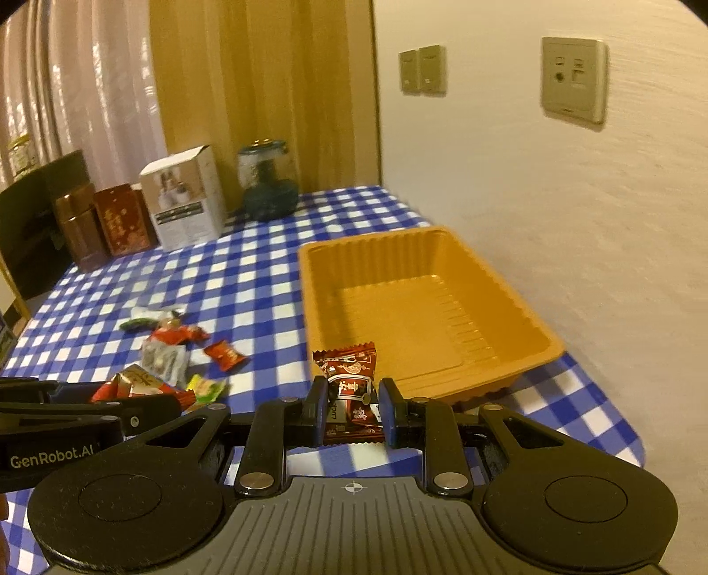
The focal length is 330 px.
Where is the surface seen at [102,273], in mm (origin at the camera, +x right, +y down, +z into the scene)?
(-547, -72, 579)

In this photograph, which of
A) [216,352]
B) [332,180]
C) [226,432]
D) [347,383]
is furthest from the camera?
[332,180]

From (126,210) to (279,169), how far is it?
34.8 cm

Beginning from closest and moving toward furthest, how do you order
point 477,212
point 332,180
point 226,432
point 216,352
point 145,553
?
point 145,553 < point 226,432 < point 216,352 < point 477,212 < point 332,180

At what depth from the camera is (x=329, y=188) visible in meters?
0.791

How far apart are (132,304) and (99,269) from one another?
0.810 feet

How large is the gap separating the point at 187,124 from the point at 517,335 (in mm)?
746

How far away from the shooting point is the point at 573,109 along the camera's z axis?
22.4 cm

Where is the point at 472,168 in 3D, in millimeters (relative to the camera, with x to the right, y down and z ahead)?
(177, -201, 433)

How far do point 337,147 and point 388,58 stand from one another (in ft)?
0.827

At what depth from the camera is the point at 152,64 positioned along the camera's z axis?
1.581ft

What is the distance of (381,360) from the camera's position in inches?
13.66

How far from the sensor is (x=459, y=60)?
36.5cm

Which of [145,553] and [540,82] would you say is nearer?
[145,553]

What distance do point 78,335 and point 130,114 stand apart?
1.329 metres

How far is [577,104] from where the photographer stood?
21.6 cm

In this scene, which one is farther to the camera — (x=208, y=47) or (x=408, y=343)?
(x=208, y=47)

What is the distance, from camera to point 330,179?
77.6cm

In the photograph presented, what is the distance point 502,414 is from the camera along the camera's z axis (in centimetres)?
8.3

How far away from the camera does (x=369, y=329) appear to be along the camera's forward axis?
386mm

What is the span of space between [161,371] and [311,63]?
683mm

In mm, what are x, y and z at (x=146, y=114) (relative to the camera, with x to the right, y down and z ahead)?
(-965, -903, 1147)
